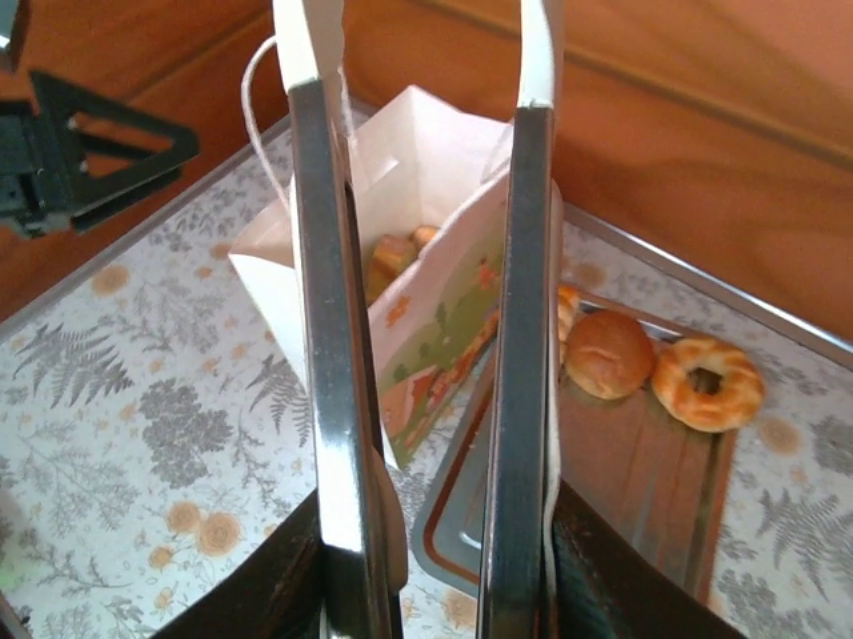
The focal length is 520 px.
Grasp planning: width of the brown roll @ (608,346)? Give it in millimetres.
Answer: I'd put it at 89 mm.
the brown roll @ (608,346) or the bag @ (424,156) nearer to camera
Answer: Pretty sure it's the bag.
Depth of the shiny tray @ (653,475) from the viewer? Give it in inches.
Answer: Somewhere near 20 in.
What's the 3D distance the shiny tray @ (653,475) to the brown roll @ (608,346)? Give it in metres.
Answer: It's about 0.13 m.
